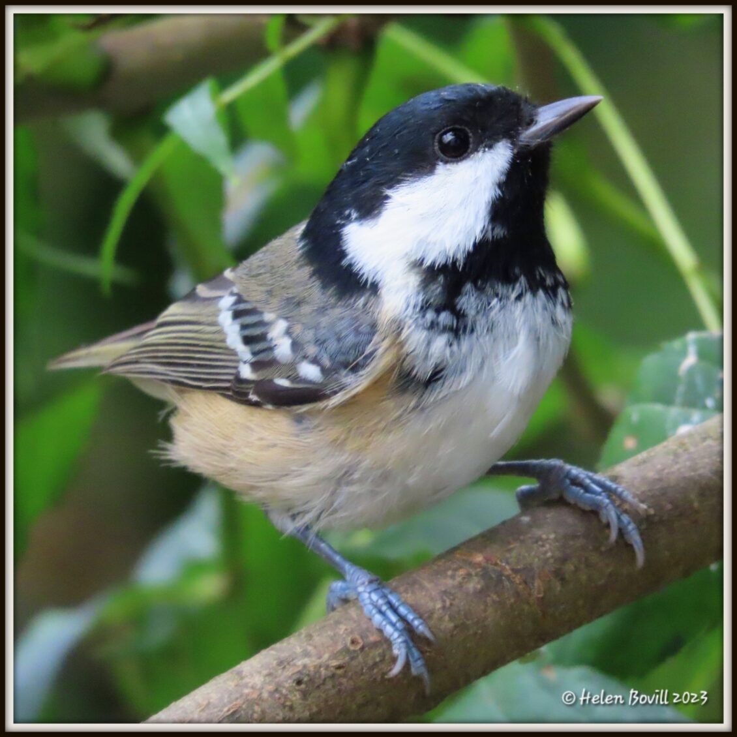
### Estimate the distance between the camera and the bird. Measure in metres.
~0.187 m

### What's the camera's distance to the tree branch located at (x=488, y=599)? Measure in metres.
~0.178 m

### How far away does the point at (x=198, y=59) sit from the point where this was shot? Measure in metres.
~0.224 m

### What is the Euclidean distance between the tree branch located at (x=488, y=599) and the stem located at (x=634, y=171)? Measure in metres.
~0.075 m

